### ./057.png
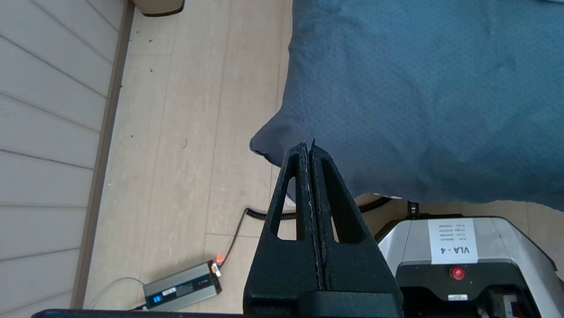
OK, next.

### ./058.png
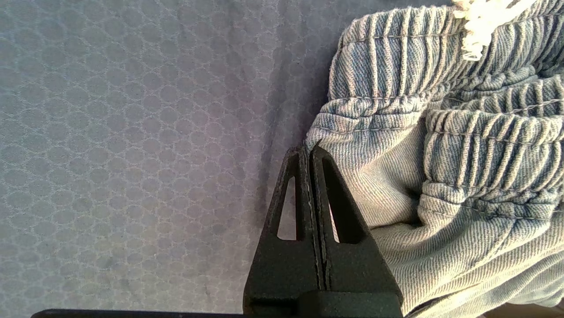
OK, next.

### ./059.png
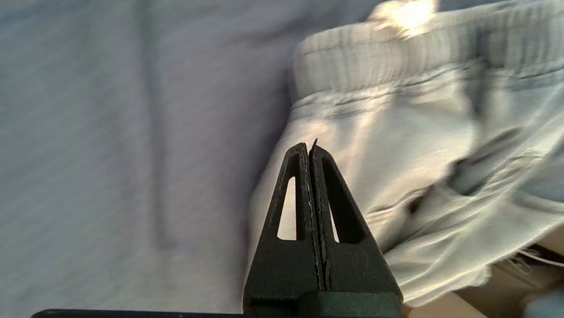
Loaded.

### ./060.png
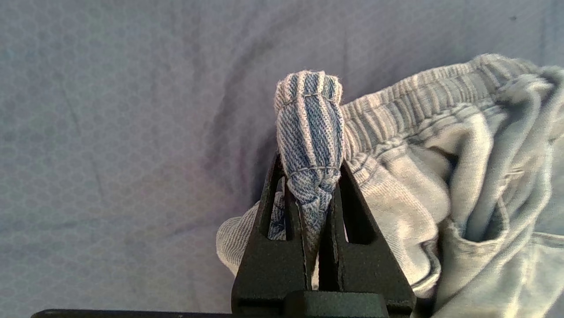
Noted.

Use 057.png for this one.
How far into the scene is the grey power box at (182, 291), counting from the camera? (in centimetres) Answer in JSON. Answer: {"result_cm": 87.5}
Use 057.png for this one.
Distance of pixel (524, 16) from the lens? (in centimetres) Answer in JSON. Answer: {"result_cm": 36.7}
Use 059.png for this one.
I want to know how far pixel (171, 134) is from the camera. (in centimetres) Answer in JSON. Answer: {"result_cm": 15.8}
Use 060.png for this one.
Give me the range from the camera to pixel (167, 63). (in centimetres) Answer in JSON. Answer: {"result_cm": 18.9}
